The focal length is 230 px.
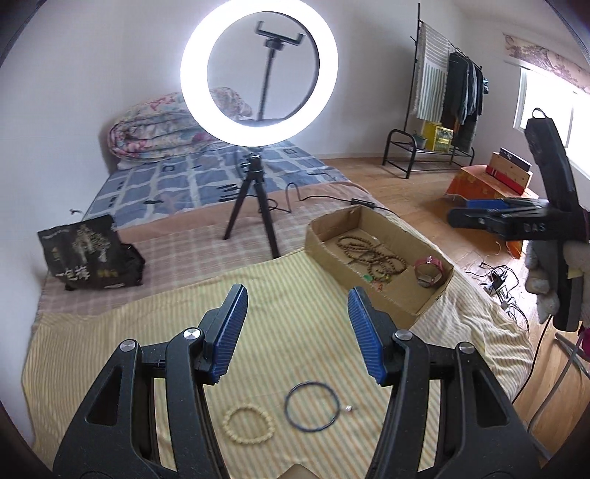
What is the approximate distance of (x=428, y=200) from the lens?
1.469 metres

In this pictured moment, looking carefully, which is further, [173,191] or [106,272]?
[173,191]

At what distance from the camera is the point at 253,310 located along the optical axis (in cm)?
34.0

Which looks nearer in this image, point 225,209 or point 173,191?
point 225,209

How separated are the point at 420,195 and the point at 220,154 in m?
1.411

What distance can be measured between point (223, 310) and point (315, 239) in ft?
1.032

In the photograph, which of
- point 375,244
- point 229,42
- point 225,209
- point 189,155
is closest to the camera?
point 375,244

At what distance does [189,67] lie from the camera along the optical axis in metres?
0.203

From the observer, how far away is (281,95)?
1.486 m

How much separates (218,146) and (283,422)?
116.4 cm

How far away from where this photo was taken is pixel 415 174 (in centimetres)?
189.1

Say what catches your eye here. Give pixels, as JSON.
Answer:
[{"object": "yellow striped cloth", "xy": [110, 349]}]

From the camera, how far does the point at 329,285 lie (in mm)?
390

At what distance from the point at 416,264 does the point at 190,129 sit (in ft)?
3.597

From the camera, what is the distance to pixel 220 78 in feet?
4.009

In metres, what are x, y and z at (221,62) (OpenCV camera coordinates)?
(-0.497, -1.135, 1.150)

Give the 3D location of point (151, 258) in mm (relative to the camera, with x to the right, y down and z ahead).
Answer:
(-306, 55, 410)

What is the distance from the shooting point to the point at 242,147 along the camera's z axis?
1.087 metres
